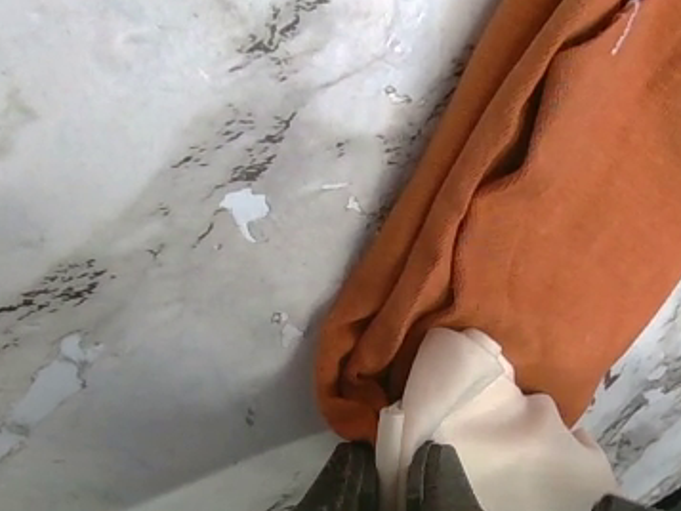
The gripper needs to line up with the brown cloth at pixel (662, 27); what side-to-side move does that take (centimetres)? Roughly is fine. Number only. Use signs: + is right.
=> 5
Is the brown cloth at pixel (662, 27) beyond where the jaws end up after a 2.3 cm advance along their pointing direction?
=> Yep.
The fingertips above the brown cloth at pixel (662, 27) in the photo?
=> Nope.
